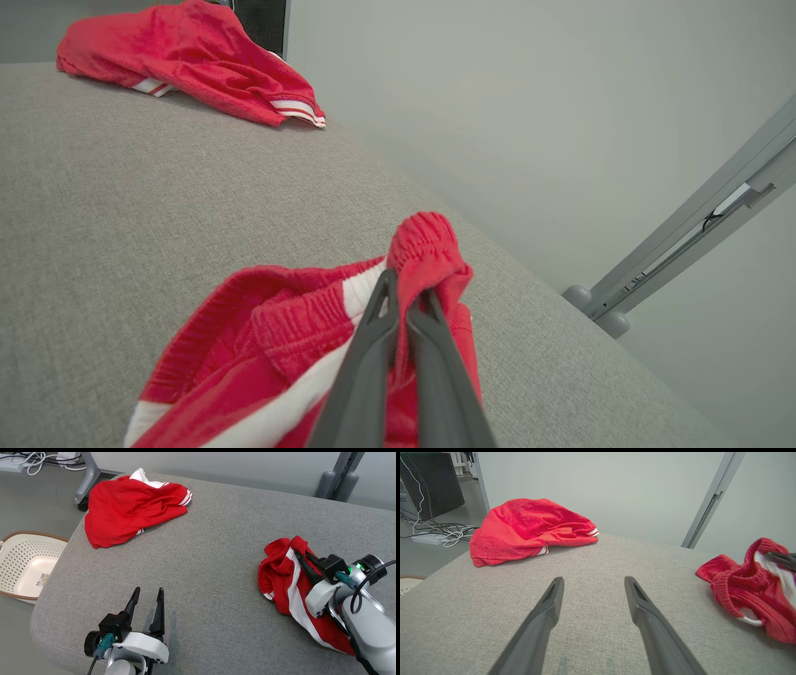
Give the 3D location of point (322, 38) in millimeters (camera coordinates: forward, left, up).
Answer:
(771, 186, 530)

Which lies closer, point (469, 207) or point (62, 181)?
point (62, 181)

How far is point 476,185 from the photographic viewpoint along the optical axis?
610 millimetres

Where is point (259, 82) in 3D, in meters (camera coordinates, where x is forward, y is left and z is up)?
(0.334, 0.150, 0.182)

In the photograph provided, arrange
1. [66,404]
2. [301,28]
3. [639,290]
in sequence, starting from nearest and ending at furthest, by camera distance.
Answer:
[66,404] < [639,290] < [301,28]

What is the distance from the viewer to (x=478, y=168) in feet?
1.96

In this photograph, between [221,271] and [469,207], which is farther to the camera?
[469,207]

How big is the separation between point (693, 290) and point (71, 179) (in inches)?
27.54

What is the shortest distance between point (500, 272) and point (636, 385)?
0.436 feet

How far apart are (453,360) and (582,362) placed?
0.21m

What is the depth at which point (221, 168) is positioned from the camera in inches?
9.85

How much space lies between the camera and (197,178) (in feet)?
0.76

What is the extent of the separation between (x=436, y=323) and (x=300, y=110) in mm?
334

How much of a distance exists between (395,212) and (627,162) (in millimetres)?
373

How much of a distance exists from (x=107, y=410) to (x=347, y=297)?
0.371 feet

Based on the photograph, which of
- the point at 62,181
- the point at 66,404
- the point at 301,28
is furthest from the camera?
the point at 301,28

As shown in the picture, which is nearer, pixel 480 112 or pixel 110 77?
pixel 110 77

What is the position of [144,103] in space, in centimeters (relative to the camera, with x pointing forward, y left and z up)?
(29.2, 24.5, 14.1)

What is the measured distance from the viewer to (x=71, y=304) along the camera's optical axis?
14.3cm

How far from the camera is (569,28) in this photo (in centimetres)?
42.7

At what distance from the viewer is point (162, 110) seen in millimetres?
291

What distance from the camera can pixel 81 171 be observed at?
20.5cm

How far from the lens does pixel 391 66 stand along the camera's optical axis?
657mm
